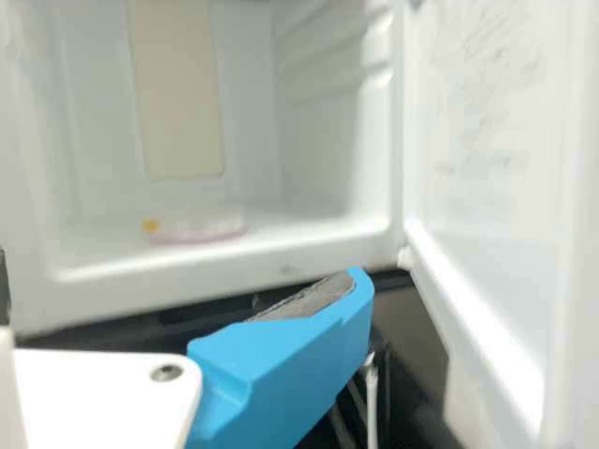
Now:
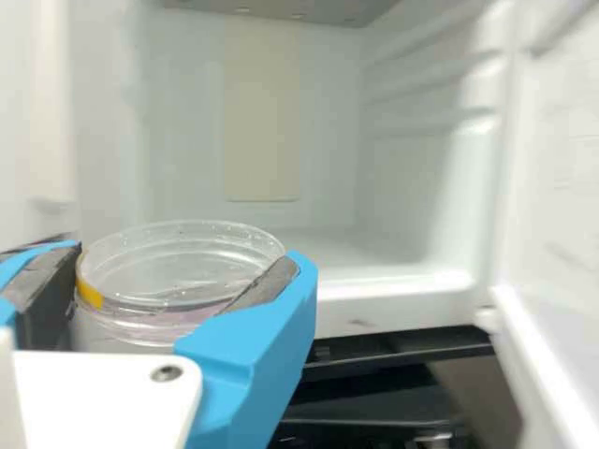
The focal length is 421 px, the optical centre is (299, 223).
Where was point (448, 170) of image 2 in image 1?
[359, 125]
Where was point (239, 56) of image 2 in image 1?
[146, 30]
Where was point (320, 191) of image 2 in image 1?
[245, 162]
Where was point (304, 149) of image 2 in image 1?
[225, 121]
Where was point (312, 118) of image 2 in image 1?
[229, 90]
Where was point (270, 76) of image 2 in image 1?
[182, 49]
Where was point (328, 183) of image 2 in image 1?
[253, 154]
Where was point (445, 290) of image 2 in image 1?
[366, 233]
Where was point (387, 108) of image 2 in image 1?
[300, 75]
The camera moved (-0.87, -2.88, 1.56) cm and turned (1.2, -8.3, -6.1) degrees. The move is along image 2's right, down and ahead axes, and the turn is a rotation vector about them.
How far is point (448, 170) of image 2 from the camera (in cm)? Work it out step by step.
In image 1: (359, 125)
Lens distortion: small
Corrected for the turn = (359, 125) rotated by (-1.2, 8.3, 6.1) degrees = (433, 142)
Parallax in y = 142 - 170 = -28 px
Pixels from centre = 142 - 223 = -81 px
Depth = (focal length · move down - pixels from centre · move ahead) / parallax = (421 · (-2.88) - (-81) · 1.56) / (-28) = (-1212.48 - (-126.36)) / (-28) = -1086.12 / (-28) = 38.8 cm
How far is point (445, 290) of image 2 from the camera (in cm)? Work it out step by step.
In image 1: (366, 233)
Lens distortion: small
Corrected for the turn = (366, 233) rotated by (-1.2, 8.3, 6.1) degrees = (428, 253)
Parallax in y = 253 - 290 = -37 px
Pixels from centre = 253 - 223 = 30 px
Depth = (focal length · move down - pixels from centre · move ahead) / parallax = (421 · (-2.88) - 30 · 1.56) / (-37) = (-1212.48 - 46.8) / (-37) = -1259.28 / (-37) = 34.0 cm
